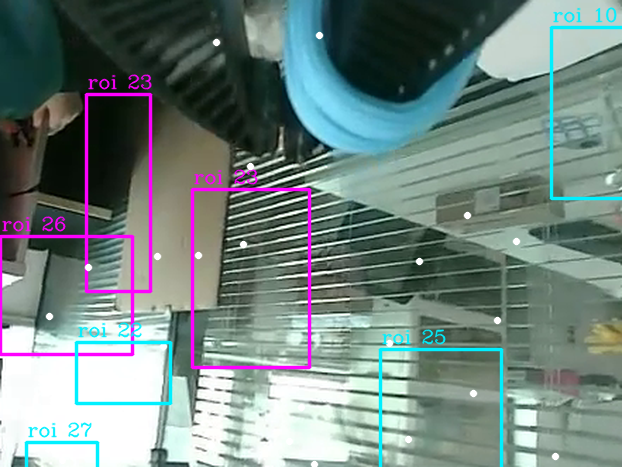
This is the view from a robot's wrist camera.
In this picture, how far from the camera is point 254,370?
roughly 1.111 m
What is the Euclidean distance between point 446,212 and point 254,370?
roughly 0.449 m
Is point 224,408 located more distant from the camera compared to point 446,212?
yep
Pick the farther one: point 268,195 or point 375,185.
point 268,195
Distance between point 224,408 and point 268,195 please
roughly 0.398 m
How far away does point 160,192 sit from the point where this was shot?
roughly 1.445 m
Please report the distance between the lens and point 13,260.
roughly 1.115 m
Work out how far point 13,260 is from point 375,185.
roughly 0.664 m
